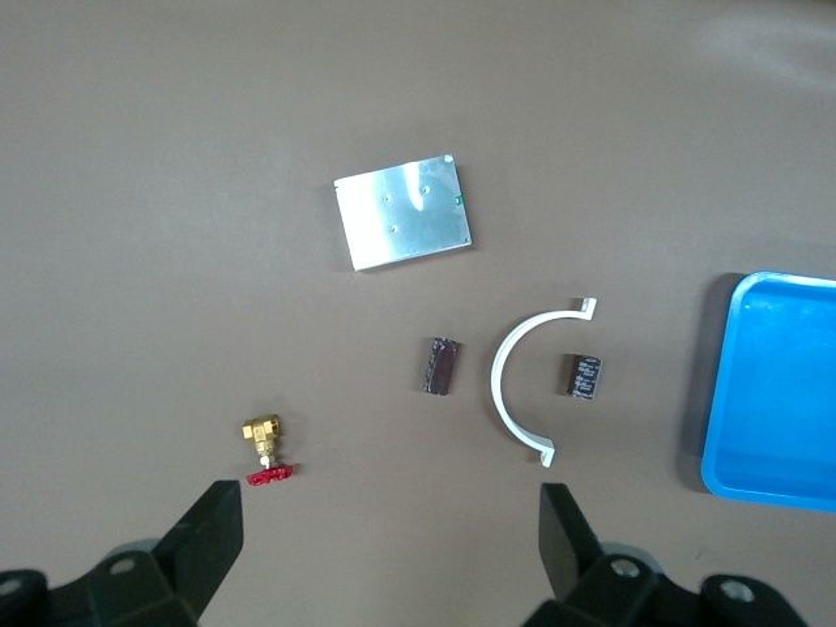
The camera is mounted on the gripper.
For this image, determine the depth of the brass valve. Round it. Reply in plain English. Looks like 58 centimetres.
Tell me if the metal plate near [401, 212] is wider than 20 centimetres. no
What's the distance to the metal plate near [401, 212] from the camera position? Round it. Reply in plain English. Its depth is about 54 centimetres.
Length of the straight line joining the brass valve near [259, 430] and the metal plate near [401, 212]? Round it. Reply in plain English. Around 29 centimetres.
